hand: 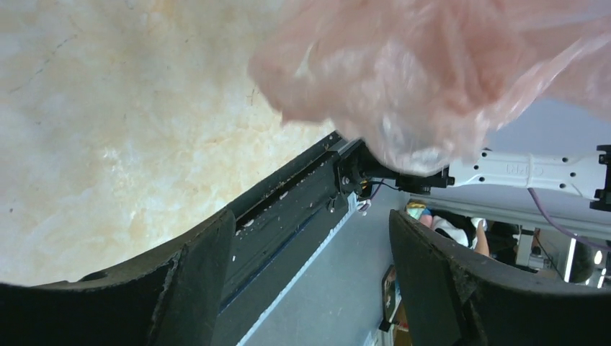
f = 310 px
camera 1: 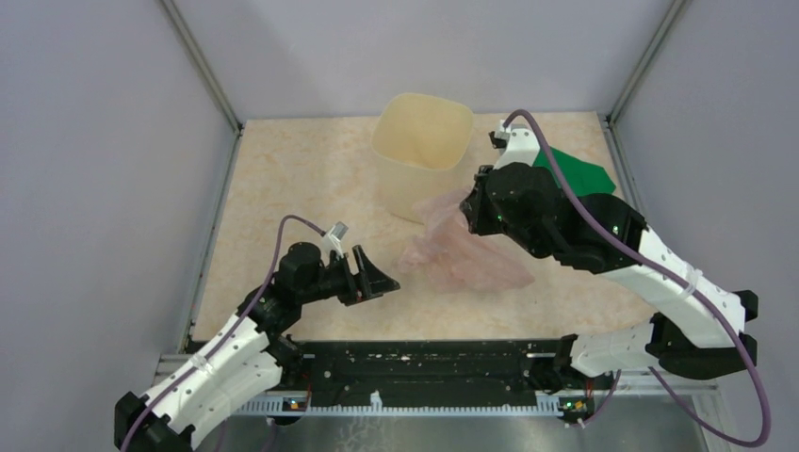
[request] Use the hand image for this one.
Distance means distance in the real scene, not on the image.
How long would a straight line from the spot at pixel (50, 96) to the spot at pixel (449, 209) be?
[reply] 82.3 centimetres
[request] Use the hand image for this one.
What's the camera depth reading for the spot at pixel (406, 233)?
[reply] 12.0 centimetres
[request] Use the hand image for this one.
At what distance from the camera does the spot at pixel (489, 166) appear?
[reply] 44.4 centimetres
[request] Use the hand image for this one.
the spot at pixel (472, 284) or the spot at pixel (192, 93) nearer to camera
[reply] the spot at pixel (472, 284)
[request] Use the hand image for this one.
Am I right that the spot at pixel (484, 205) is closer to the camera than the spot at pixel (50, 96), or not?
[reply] no
